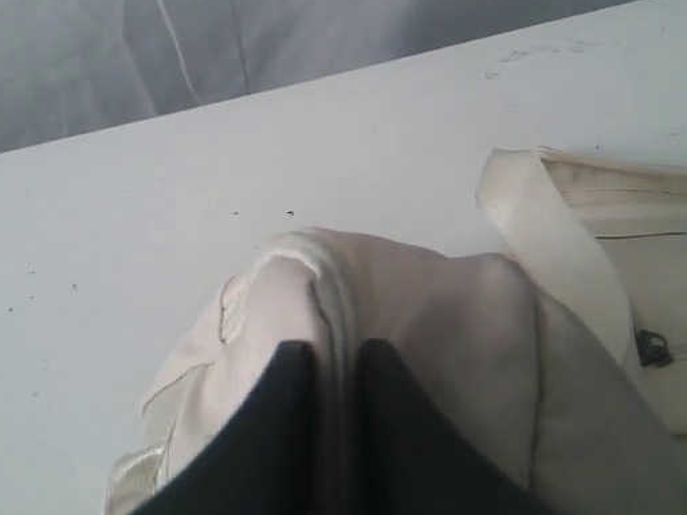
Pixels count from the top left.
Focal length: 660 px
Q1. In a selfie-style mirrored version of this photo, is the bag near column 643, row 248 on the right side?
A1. No

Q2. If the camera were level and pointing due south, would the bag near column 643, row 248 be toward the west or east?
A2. West

